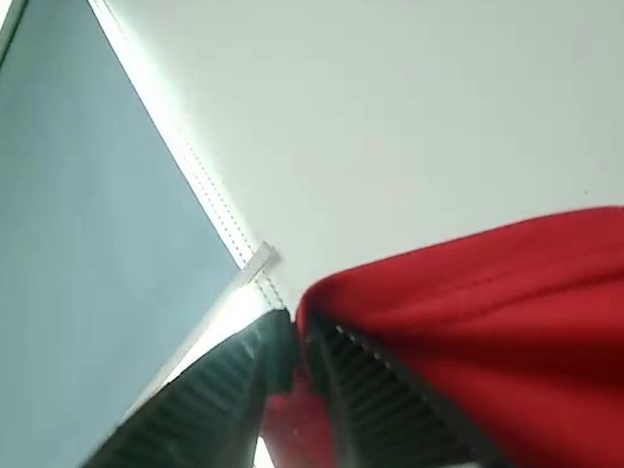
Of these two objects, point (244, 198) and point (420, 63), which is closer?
point (420, 63)

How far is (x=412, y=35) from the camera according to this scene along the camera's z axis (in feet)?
1.678

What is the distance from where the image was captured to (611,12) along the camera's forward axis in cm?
40.2

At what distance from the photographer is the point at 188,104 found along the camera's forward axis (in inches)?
28.54

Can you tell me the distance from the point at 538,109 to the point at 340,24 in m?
0.242

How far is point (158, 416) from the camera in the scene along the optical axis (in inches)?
3.72

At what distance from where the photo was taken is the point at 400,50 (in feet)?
1.703

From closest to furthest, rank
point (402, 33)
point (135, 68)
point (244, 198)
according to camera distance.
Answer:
point (402, 33)
point (244, 198)
point (135, 68)

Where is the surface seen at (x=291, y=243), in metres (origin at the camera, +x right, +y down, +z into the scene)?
(-0.022, 0.011, 0.593)

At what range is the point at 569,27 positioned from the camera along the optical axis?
420 mm

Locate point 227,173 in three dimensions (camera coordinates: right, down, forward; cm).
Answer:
(-10.7, -7.6, 67.0)

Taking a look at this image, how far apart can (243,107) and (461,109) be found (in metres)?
0.289

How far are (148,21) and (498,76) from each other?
1.826 feet

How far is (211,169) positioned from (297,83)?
0.545ft

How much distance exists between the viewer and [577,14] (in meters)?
0.417

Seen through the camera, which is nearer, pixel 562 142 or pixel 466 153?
pixel 562 142

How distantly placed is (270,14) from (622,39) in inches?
15.33

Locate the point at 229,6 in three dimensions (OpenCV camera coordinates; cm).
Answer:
(-10.6, -29.2, 68.5)

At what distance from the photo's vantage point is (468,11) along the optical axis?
18.77 inches

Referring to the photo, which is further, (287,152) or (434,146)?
(287,152)

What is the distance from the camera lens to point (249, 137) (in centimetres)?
64.6

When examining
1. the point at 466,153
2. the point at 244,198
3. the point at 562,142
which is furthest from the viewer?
the point at 244,198

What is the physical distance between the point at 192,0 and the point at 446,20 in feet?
1.296
